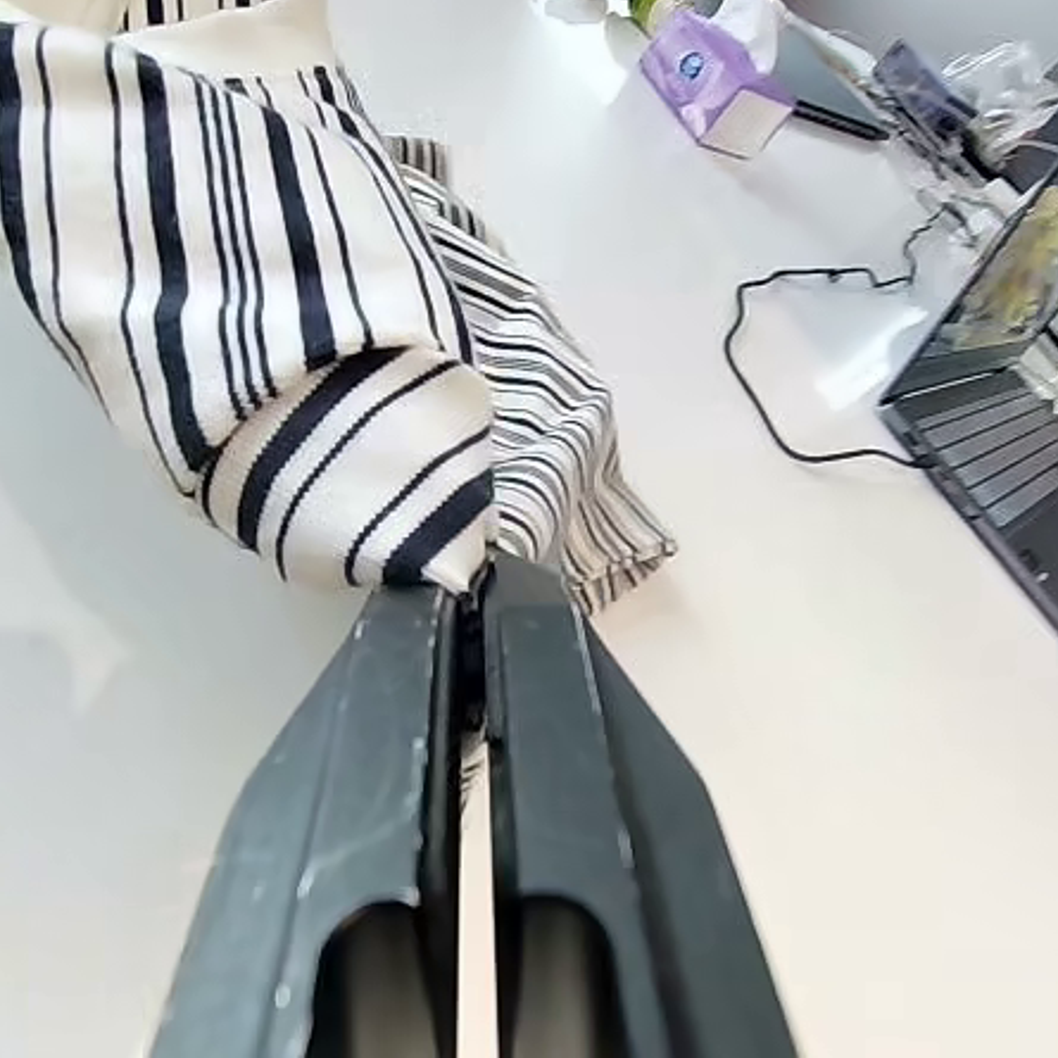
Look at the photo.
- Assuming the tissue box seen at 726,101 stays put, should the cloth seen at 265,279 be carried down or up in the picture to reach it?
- Up
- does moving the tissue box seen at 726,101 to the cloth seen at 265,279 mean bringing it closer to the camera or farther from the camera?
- Closer
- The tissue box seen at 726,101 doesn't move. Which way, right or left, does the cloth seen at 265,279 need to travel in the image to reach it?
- Right
